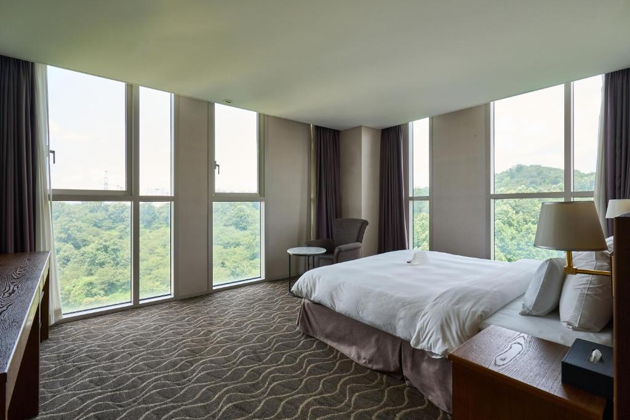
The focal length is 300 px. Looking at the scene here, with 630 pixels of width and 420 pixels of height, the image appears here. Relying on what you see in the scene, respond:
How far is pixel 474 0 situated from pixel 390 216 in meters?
3.51

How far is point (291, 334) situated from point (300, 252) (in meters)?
1.41

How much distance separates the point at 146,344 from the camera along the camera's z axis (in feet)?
8.79

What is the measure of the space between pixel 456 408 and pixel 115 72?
12.6 ft

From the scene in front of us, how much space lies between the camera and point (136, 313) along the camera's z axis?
11.2 ft

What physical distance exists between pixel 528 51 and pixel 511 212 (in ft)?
6.81

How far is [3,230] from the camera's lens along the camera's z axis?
2.78m

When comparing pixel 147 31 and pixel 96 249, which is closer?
pixel 147 31

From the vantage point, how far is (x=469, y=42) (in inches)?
99.3

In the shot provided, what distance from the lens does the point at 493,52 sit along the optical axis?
8.80 feet

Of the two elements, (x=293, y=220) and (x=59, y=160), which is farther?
(x=293, y=220)

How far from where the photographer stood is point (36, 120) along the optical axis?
2.95 m

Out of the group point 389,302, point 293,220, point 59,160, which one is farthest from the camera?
point 293,220

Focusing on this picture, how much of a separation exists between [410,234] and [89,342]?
436 centimetres

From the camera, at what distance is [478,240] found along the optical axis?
13.8 ft

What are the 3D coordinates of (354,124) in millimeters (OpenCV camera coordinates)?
(659, -1442, 5137)

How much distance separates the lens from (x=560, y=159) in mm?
3590

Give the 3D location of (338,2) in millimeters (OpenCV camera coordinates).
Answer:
(159, -1390, 2041)

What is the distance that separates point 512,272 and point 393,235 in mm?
2667

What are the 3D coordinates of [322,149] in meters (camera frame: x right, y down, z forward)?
(0.12, -1.05, 5.26)

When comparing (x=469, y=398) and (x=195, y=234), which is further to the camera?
(x=195, y=234)

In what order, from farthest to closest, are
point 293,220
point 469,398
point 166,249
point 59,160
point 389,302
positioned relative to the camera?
point 293,220
point 166,249
point 59,160
point 389,302
point 469,398

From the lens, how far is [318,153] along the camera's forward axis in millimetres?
5227
